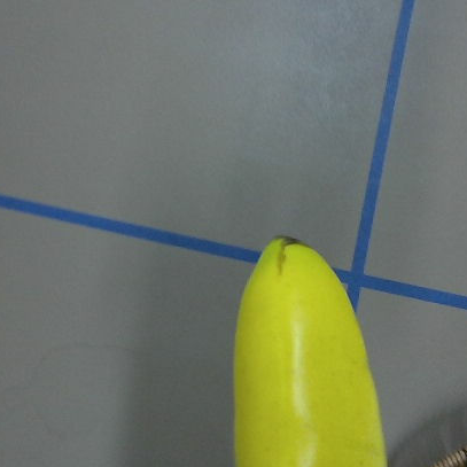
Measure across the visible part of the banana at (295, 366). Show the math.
Real span ~ 4.0 cm
Opposite edges: (234, 366), (368, 366)
Span in the image = 368 - 234 = 134 px
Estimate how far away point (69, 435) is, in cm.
40.3
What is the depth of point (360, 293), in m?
0.415
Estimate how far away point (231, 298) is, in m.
0.416
